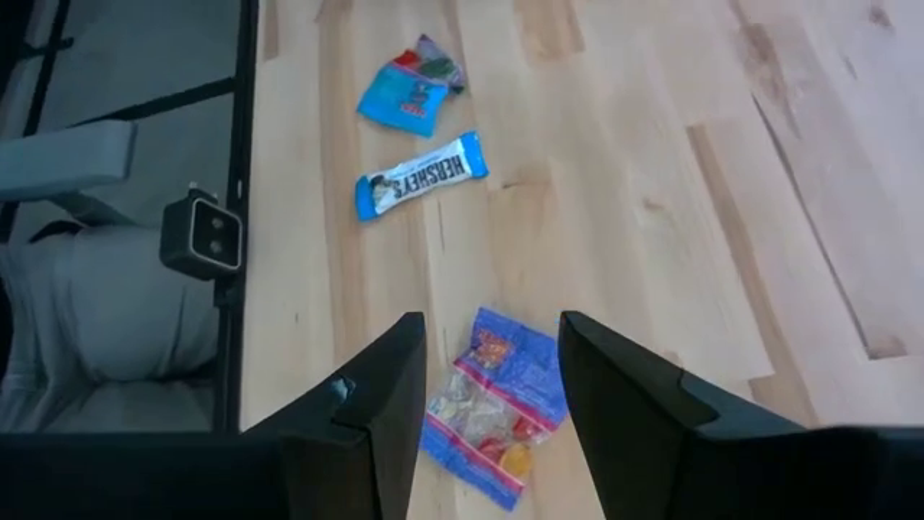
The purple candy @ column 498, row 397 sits 0.165 meters from the gripper's fingertips.
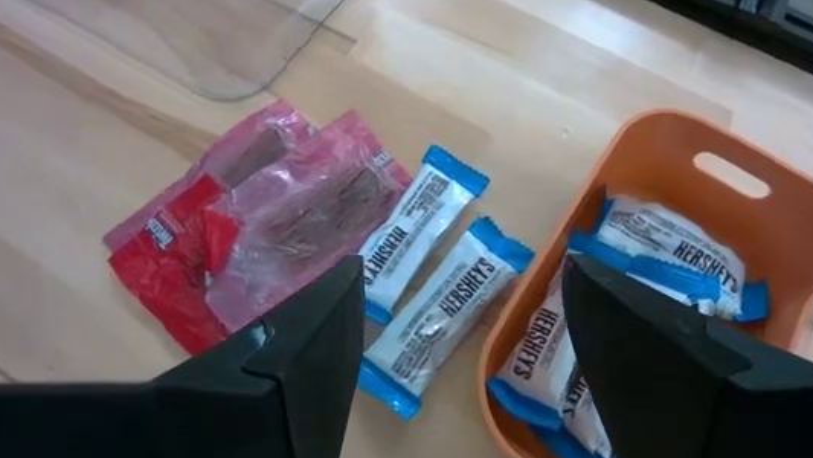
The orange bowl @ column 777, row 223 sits 0.174 meters from the gripper's fingertips.
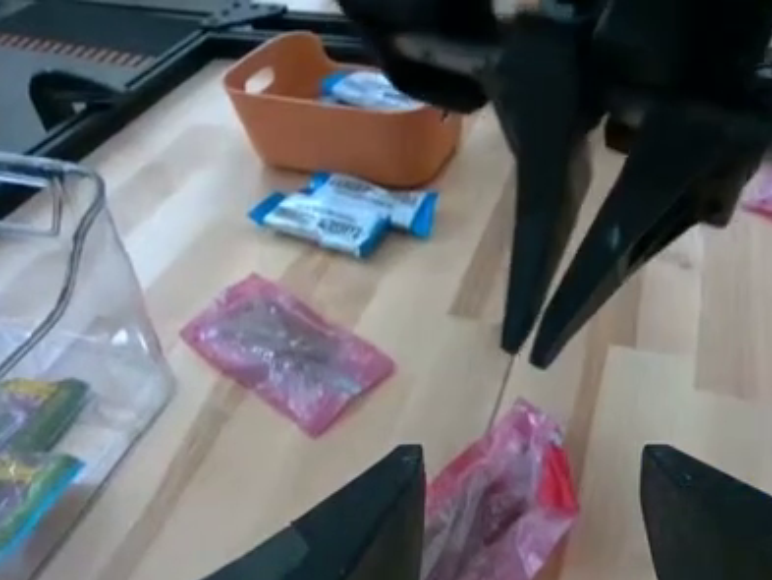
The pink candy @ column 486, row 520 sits 0.156 meters from the gripper's fingertips.
